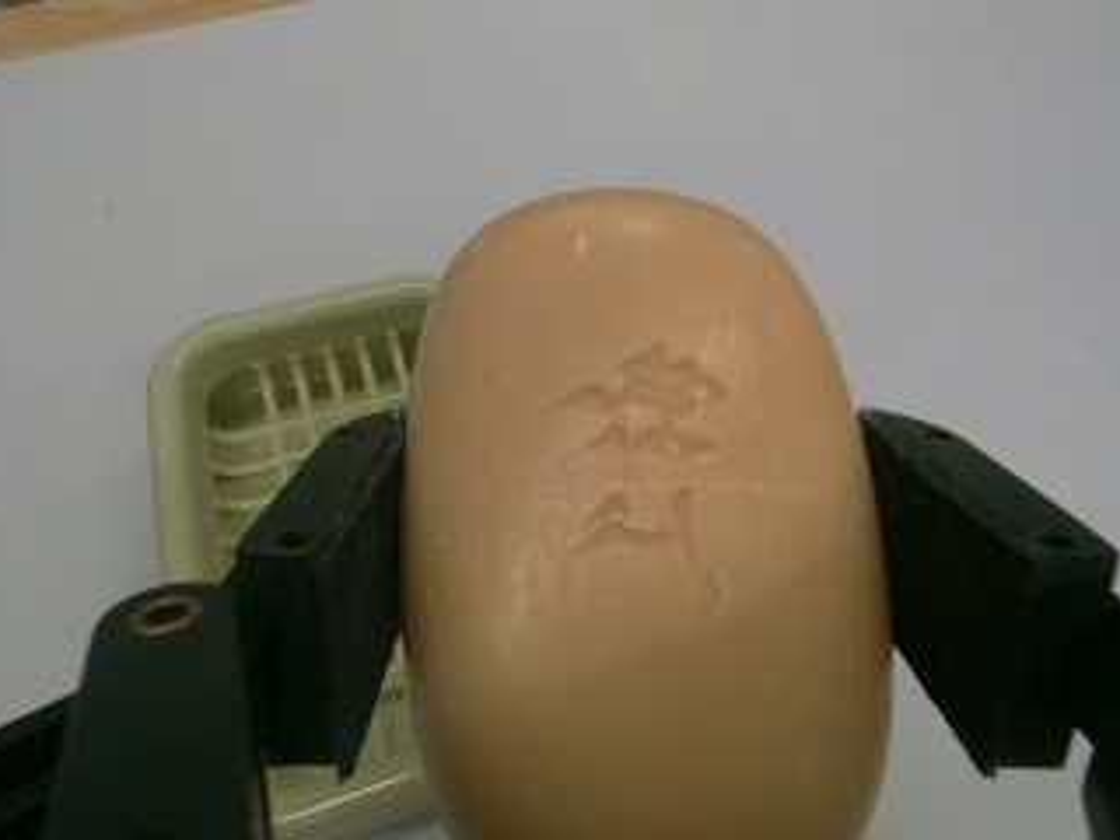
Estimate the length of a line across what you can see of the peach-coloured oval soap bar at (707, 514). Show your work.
Physical size: about 5.1 cm
Edges: (407, 514), (873, 514)
Size in pixels = 873 - 407 = 466 px
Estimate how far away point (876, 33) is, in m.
0.320
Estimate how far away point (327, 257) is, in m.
0.242
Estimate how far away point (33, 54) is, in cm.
28.4
